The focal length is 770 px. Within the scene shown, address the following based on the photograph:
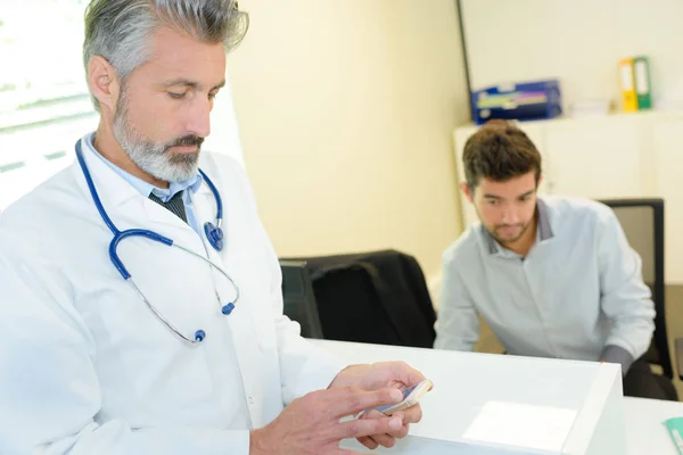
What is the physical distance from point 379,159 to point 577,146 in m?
1.12

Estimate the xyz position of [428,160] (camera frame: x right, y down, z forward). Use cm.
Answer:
(49, -38, 433)

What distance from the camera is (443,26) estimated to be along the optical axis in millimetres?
4488

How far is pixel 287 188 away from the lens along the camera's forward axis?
3.14 metres

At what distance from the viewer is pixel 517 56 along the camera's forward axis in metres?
4.52

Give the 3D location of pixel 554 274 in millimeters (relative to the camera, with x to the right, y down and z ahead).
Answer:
(581, 129, 2084)

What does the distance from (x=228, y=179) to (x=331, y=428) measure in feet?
1.92

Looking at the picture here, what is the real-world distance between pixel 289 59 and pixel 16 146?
4.49 ft

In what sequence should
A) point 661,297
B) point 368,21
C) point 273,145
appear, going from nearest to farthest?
point 661,297 < point 273,145 < point 368,21

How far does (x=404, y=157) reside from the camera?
4090mm

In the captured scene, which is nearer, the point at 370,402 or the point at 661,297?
the point at 370,402

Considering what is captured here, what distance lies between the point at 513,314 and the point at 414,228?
207 cm

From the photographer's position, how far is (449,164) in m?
4.57

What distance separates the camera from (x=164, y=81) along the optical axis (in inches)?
46.9

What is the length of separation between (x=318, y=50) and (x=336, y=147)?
437 millimetres

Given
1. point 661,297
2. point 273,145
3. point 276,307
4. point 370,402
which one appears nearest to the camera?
point 370,402

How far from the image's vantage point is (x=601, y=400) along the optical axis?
1097mm

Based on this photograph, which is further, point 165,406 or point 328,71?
point 328,71

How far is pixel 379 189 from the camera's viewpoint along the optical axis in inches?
151

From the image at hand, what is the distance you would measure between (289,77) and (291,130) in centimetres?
22

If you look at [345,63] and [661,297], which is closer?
[661,297]

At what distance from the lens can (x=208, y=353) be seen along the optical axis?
125cm

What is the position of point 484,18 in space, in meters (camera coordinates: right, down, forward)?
(0.85, -1.24, 4.55)
